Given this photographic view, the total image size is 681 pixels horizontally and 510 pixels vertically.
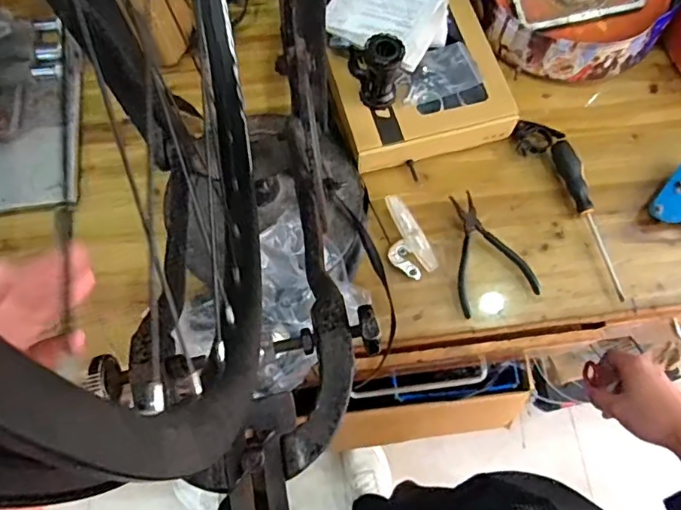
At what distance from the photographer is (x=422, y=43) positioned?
0.671m

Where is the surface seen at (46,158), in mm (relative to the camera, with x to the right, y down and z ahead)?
(-388, -129, 737)

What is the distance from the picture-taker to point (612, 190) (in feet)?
2.537

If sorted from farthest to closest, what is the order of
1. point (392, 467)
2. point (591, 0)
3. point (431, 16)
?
1. point (392, 467)
2. point (591, 0)
3. point (431, 16)

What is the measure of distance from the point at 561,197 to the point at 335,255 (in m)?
0.323

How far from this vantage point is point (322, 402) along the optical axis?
0.960ft

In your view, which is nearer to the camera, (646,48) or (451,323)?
(451,323)

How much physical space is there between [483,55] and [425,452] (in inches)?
40.62

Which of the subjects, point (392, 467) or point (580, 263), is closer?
point (580, 263)

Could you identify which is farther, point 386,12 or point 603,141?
point 603,141

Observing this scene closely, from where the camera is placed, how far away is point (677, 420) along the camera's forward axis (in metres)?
0.518

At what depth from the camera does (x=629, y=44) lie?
2.318 feet

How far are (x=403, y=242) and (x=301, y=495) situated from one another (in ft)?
2.890

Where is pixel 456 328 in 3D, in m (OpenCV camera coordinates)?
(0.150, 0.093, 0.678)

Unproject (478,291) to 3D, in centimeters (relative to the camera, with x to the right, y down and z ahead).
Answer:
(17.9, 4.6, 68.1)

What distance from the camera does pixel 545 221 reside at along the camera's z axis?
2.333 feet

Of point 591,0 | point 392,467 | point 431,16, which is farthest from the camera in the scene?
point 392,467

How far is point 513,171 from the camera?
72.4cm

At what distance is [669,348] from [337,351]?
38.34 inches

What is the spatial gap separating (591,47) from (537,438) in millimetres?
996

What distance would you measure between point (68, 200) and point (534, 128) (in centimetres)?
63.5

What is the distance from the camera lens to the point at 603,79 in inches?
29.51

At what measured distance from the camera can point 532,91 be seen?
76.4cm
